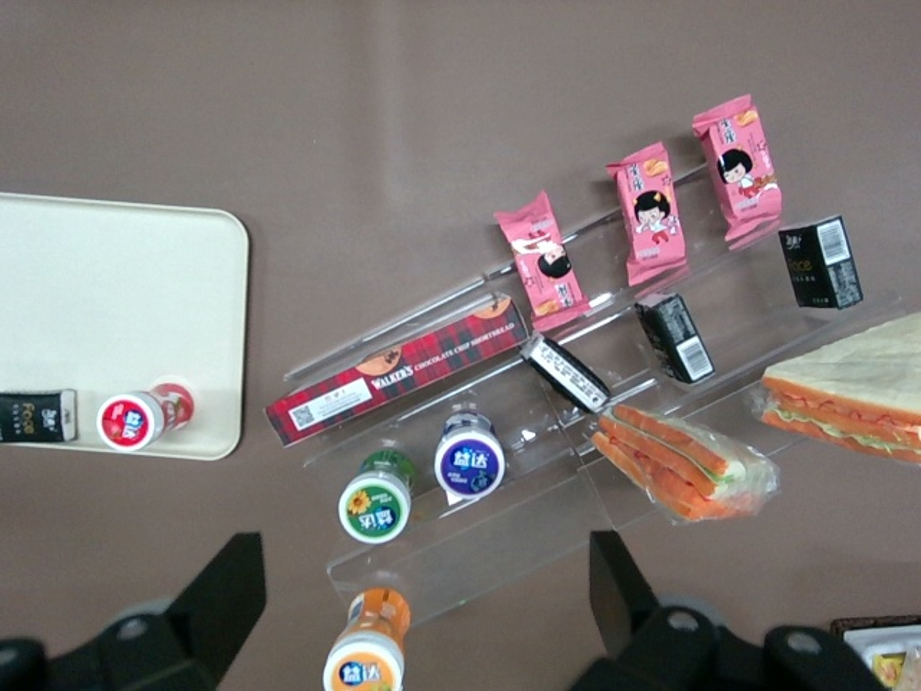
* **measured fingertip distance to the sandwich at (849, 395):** 13.7in
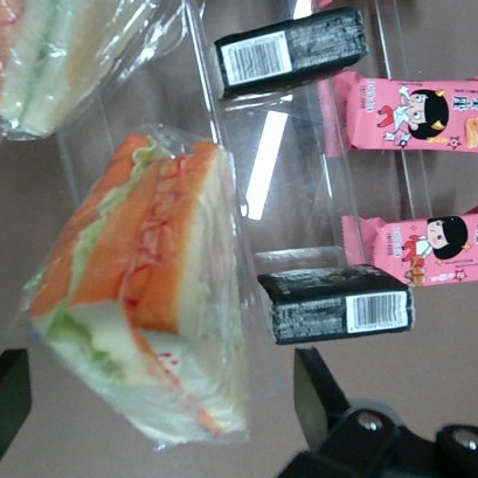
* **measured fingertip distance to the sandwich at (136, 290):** 2.0in
